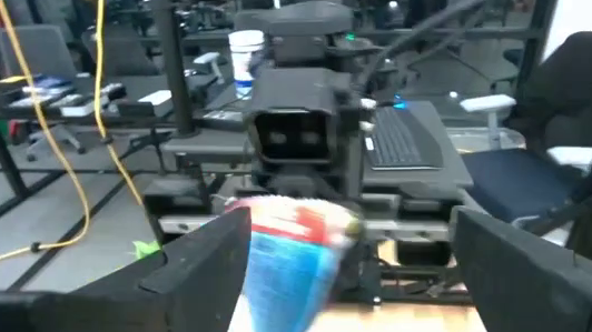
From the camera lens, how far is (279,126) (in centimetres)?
19.7

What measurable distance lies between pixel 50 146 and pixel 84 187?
3.583 ft

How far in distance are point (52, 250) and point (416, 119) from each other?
2228 mm

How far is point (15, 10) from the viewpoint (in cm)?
338.4

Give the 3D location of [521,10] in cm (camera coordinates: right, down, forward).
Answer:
(211.3, -146.0, 324.9)

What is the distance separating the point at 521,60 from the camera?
11.149 ft

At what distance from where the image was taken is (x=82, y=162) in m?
3.304

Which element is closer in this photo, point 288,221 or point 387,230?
point 288,221

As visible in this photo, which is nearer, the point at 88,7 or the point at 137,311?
the point at 137,311

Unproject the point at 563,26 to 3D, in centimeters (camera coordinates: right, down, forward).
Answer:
(211.7, -110.8, 272.9)

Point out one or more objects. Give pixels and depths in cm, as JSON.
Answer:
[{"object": "blurred blue-white-and-red wrapped bar", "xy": [282, 257], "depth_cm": 12.3}]

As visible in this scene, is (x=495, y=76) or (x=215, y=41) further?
(x=495, y=76)

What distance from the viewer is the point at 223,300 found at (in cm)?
8.5

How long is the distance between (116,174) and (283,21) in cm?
317.7

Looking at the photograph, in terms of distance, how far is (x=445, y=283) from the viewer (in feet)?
1.980

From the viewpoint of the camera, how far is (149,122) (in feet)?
5.993

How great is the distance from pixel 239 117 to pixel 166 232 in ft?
2.649

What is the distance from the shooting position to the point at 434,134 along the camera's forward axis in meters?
1.088
